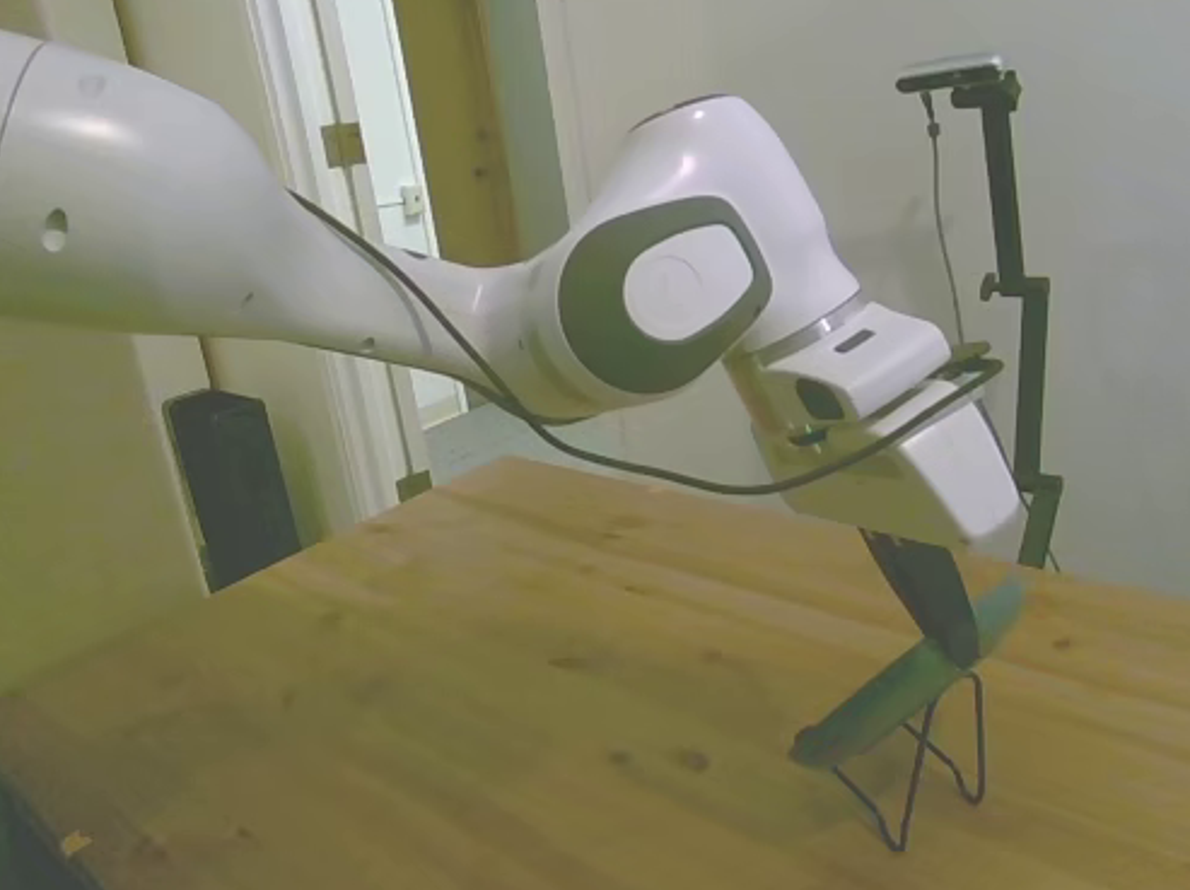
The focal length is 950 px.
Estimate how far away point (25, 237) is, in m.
0.338
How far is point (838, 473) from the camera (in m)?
0.532
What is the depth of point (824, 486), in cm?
55.8
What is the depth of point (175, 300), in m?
0.374
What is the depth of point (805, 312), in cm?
48.7
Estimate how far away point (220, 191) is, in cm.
37.4
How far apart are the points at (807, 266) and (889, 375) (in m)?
0.077
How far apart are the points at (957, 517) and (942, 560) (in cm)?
9.2
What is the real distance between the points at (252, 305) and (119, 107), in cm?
10.0
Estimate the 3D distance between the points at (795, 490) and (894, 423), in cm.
16.7
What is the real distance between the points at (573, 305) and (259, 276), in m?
0.136
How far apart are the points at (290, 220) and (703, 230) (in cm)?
19.1
